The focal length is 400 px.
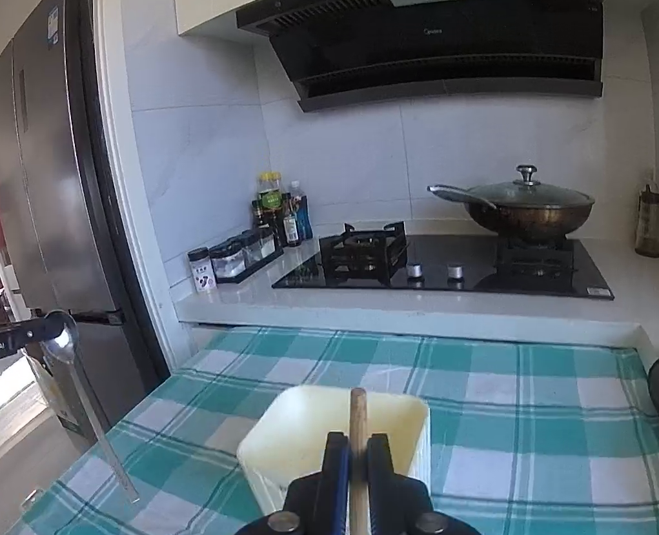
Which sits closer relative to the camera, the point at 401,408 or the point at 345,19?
the point at 401,408

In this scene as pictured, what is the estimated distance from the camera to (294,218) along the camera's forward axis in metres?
1.272

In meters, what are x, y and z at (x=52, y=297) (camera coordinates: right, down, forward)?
(-0.995, 0.058, 1.172)

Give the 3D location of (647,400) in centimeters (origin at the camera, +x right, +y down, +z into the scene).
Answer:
(45.6, 16.9, 41.0)

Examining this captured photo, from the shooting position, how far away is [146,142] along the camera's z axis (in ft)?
2.825

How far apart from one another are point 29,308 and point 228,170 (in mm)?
1073

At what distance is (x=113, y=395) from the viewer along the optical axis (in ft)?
3.881

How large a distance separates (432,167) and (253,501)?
1.032 m

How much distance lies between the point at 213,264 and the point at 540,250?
0.785 metres

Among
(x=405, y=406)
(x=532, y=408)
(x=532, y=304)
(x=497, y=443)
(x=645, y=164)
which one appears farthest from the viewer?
(x=645, y=164)

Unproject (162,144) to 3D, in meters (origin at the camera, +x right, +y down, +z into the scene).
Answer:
(-0.418, -0.325, 0.911)

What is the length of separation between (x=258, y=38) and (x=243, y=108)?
25.1 centimetres

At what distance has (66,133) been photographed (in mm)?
850

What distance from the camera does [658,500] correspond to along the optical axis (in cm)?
26.0

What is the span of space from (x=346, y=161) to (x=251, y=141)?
0.320m

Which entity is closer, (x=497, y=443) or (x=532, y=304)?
(x=497, y=443)

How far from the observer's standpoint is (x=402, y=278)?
850 millimetres

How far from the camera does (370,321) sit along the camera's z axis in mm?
739

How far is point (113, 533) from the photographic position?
35.7 centimetres

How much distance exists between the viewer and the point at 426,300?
732mm

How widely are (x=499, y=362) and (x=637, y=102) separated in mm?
917

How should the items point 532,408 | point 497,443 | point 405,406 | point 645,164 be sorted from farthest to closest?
1. point 645,164
2. point 532,408
3. point 497,443
4. point 405,406

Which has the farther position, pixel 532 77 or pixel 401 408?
pixel 532 77
